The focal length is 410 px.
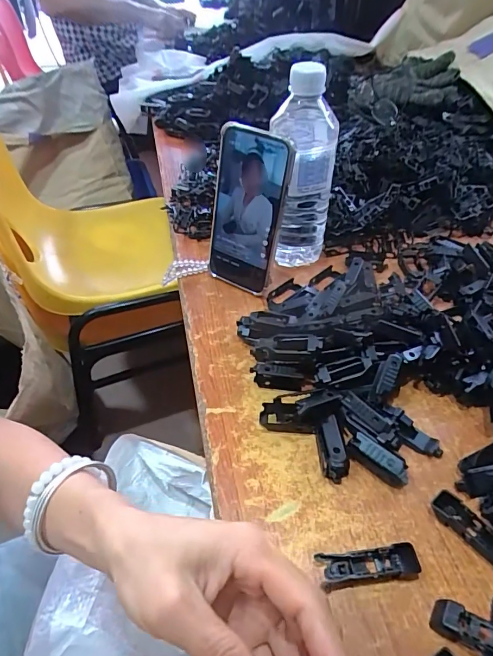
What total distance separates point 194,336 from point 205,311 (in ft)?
0.12

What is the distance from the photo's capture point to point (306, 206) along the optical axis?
0.46 meters

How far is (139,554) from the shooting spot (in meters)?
0.20

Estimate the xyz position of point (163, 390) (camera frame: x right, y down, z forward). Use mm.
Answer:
(-212, 158, 1056)

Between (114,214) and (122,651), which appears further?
(114,214)

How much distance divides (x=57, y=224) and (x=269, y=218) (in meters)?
0.61

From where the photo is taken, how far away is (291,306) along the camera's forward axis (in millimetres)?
440

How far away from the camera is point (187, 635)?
172 mm

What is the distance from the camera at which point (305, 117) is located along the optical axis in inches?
16.54

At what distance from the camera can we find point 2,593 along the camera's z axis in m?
0.36

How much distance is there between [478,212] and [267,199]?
303 mm

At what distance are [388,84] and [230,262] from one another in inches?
19.53

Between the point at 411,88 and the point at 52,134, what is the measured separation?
2.647ft

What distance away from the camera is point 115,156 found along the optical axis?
3.588 ft

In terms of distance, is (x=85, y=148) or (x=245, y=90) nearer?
(x=245, y=90)

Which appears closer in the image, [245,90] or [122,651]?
[122,651]

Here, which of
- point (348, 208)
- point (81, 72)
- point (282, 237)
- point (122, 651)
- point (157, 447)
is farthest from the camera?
point (81, 72)

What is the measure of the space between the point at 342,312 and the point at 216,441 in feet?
0.61

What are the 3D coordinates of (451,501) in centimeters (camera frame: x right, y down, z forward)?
(15.4, 13.1, 31.1)

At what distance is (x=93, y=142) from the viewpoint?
1.05 metres

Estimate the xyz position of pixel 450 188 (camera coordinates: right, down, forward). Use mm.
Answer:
(271, -185, 550)

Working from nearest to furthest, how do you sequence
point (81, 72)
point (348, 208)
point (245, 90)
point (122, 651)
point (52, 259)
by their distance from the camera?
point (122, 651)
point (348, 208)
point (245, 90)
point (52, 259)
point (81, 72)

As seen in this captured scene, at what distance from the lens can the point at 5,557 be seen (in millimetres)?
388
